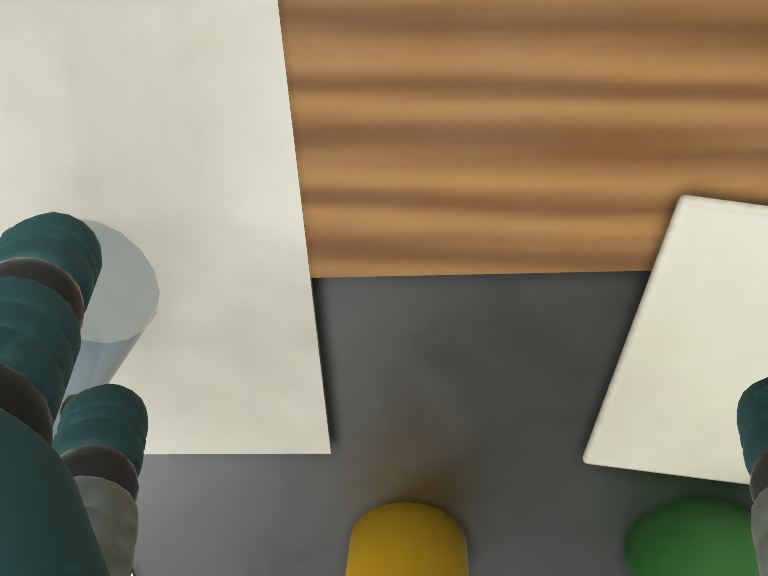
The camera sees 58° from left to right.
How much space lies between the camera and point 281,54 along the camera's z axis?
0.921 ft

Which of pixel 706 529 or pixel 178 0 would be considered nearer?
pixel 178 0

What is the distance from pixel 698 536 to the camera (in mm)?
371

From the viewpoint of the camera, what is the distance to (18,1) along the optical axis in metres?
0.28

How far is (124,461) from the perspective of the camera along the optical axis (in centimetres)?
12.2

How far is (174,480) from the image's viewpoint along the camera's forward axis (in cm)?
40.9

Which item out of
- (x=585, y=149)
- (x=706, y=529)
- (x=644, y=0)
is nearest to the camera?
(x=644, y=0)

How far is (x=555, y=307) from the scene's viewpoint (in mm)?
338

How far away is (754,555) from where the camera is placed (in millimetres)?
359

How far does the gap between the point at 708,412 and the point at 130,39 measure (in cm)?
32.4

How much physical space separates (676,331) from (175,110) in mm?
251

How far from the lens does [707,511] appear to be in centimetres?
38.4

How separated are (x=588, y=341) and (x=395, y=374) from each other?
0.328ft

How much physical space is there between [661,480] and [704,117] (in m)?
0.21

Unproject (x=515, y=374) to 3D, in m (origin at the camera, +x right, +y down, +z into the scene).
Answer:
(0.069, 0.045, 0.358)

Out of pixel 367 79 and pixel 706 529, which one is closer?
pixel 367 79

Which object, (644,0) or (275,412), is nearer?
(644,0)

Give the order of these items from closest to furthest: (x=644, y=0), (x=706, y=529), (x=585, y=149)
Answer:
(x=644, y=0), (x=585, y=149), (x=706, y=529)

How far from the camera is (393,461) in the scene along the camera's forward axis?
15.43 inches

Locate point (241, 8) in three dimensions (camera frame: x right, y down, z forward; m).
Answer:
(-0.057, -0.111, 0.273)

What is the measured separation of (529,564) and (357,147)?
28.4 centimetres

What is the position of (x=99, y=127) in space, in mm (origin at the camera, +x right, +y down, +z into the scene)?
(-124, -70, 300)

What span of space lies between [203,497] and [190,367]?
3.97 inches
